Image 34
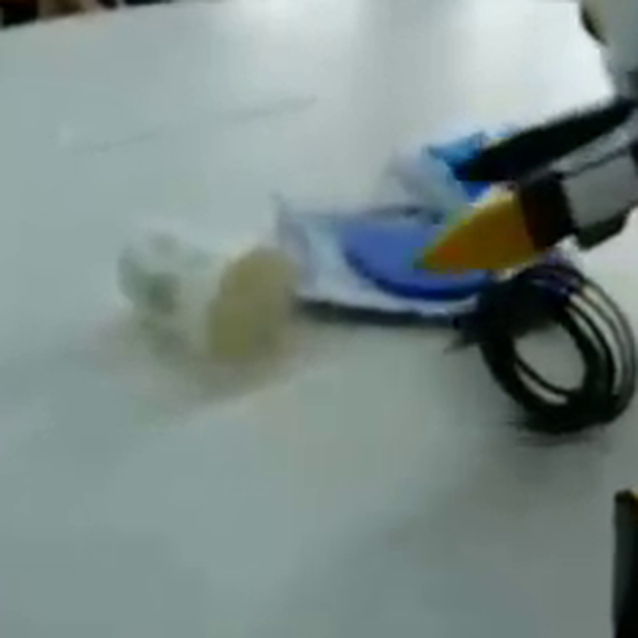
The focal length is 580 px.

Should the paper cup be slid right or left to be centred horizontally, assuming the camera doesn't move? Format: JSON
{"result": "right"}

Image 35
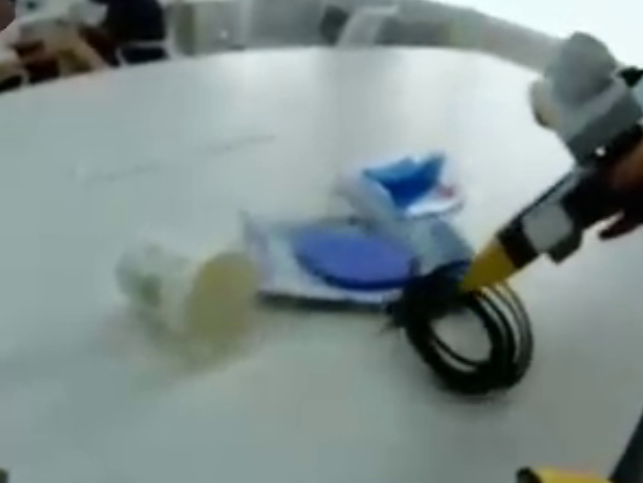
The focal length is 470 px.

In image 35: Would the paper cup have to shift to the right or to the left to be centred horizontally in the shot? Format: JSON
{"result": "right"}

